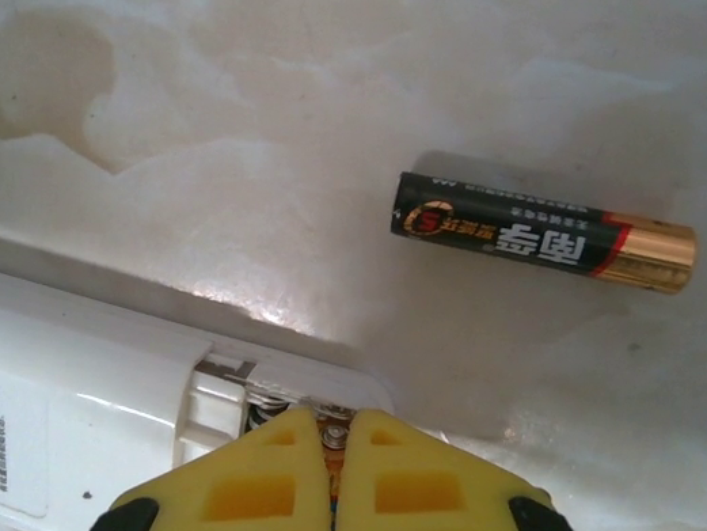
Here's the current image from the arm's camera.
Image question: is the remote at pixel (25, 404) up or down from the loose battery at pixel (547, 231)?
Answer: down
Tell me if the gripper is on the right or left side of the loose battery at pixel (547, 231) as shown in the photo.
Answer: left
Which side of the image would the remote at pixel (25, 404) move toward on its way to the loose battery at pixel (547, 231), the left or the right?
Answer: right
